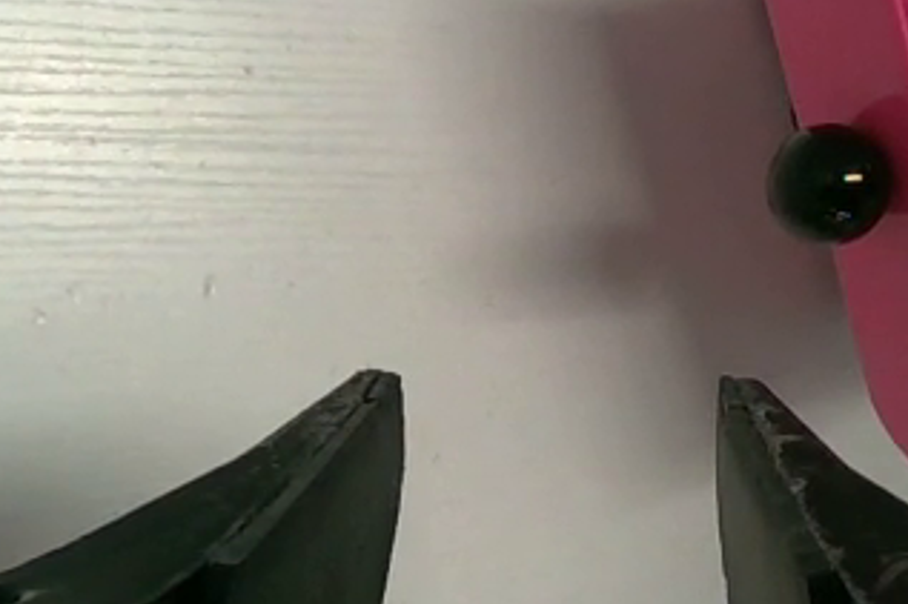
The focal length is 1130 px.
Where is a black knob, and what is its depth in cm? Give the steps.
Position in the image: (832, 176)
Opposite edges: (769, 184), (892, 184)
Size in pixels = 892 - 769 = 123 px
Physical size ≈ 2.9 cm
Distance from the camera = focal length · physical size / size in pixels = 1130 · 2.9 / 123 = 26.6 cm
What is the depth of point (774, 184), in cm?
27.4
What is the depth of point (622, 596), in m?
0.398
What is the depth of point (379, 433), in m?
0.134
